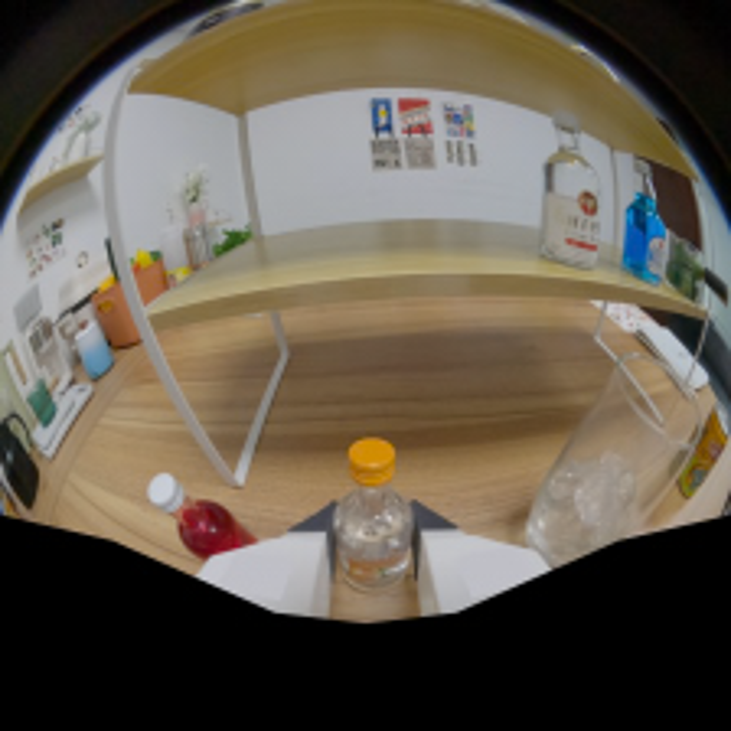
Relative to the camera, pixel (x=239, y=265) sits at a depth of 0.162 meters.
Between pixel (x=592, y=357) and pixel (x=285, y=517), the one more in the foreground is pixel (x=285, y=517).
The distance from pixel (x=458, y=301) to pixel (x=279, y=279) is 0.412 meters.
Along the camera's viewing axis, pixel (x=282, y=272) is 0.128 meters out.
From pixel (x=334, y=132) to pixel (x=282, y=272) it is 1.890 meters.
